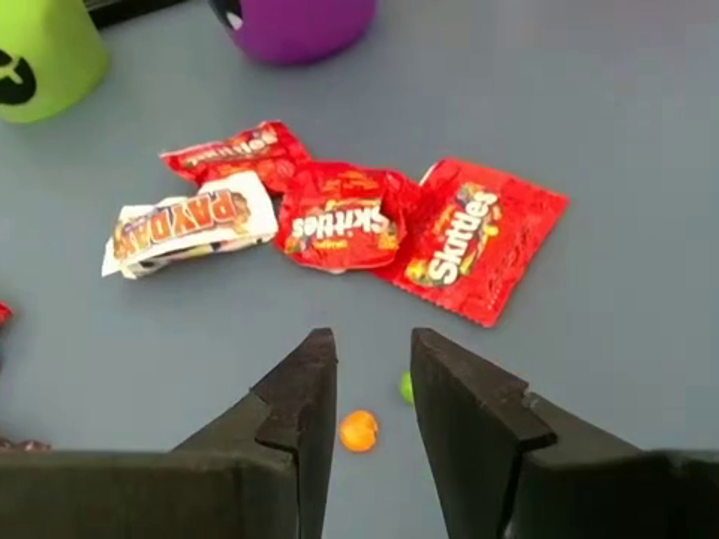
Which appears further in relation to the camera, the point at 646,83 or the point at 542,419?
the point at 646,83

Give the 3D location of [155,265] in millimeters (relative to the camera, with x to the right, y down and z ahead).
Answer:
(-114, -2, 264)

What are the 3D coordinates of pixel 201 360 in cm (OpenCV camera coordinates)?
(-7.9, 4.5, 23.8)

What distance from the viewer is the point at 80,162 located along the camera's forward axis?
344mm

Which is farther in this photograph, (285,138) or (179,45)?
(179,45)

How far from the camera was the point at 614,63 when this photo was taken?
294mm

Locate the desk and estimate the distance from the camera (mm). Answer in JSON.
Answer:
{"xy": [686, 300], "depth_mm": 211}

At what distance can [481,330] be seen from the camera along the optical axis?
0.221 m

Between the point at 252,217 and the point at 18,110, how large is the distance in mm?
265

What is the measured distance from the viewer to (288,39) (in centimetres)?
32.6

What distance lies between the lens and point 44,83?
0.365 meters

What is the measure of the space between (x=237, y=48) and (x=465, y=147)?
8.52 inches

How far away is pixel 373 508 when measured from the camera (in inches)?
7.43

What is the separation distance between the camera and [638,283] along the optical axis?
219mm

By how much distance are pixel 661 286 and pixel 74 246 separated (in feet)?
1.063

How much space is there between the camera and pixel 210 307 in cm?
25.4

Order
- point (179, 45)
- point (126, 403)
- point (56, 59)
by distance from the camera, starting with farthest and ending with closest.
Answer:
point (179, 45)
point (56, 59)
point (126, 403)

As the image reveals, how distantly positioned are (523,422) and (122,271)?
0.259 metres
